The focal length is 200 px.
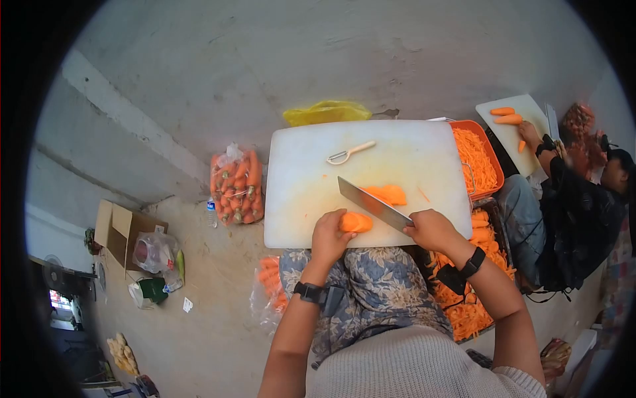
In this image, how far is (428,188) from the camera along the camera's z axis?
490 mm

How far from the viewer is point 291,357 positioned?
0.30 meters

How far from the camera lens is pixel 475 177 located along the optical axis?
60.2 cm

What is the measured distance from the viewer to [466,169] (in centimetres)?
60.6

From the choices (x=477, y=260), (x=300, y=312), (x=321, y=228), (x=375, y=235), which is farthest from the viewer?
(x=375, y=235)

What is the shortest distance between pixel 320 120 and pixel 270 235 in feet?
1.66

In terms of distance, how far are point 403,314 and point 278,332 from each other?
12.09 inches

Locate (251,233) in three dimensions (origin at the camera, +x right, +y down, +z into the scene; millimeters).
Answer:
(-434, 119, 975)

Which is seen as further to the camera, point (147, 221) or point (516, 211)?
point (147, 221)

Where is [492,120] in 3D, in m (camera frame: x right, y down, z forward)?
(0.632, -0.365, 0.583)

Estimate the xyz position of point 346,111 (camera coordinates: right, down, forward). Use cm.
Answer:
(4.0, -38.7, 72.9)

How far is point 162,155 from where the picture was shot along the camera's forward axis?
582 mm

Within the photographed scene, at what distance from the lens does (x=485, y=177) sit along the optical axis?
1.982ft

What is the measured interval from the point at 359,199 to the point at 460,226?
10.71 inches

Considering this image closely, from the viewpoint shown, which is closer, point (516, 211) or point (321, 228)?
point (321, 228)

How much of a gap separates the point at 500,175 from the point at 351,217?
60.2 cm

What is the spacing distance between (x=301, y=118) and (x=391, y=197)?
1.698ft

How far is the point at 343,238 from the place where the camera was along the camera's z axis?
1.459 ft

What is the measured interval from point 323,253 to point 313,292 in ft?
0.27

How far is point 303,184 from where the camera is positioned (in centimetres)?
53.2

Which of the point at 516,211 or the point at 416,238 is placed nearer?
the point at 416,238

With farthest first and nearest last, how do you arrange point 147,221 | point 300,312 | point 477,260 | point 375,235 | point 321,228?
point 147,221, point 375,235, point 321,228, point 300,312, point 477,260

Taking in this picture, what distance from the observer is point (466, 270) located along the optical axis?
0.990 ft
